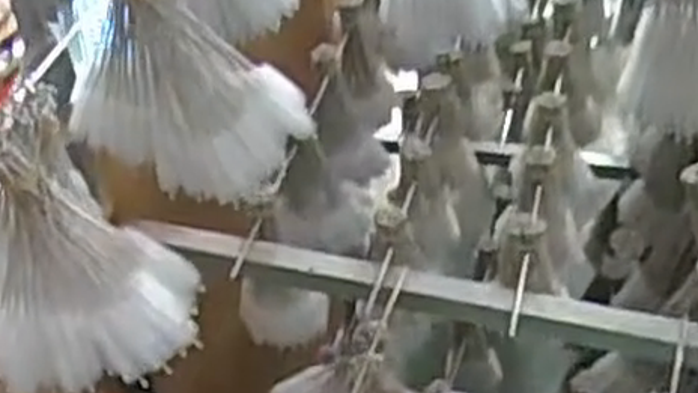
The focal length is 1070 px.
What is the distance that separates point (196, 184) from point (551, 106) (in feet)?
1.581

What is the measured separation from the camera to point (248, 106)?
2.736 ft

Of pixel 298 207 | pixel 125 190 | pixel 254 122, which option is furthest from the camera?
pixel 298 207

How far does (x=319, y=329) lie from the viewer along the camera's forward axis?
3.951 ft

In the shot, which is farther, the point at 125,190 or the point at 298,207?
the point at 298,207

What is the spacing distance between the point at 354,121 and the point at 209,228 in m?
0.264

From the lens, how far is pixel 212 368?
1410 mm

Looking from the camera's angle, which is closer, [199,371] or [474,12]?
[474,12]

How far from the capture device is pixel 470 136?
133.7cm

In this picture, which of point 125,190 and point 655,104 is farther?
point 125,190

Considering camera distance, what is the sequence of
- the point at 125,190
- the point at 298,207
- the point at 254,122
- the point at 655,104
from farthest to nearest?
the point at 298,207 → the point at 125,190 → the point at 655,104 → the point at 254,122

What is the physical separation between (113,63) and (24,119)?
20.3cm

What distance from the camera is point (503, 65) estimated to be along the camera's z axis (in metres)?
1.834

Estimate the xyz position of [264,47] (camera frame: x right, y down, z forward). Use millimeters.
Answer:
(-115, -202, 1448)

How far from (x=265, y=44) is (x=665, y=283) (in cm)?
60.5

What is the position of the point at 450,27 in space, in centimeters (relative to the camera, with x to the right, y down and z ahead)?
(8.7, -14.4, 92.0)

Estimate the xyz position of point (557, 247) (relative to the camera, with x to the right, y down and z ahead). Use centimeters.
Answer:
(22.6, 5.5, 118.3)

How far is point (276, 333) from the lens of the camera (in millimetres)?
1205

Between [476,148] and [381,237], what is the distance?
0.257m

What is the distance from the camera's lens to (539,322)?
3.434 feet

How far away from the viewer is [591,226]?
5.640 ft

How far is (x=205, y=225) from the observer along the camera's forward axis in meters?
1.141

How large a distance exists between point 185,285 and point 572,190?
0.591 metres
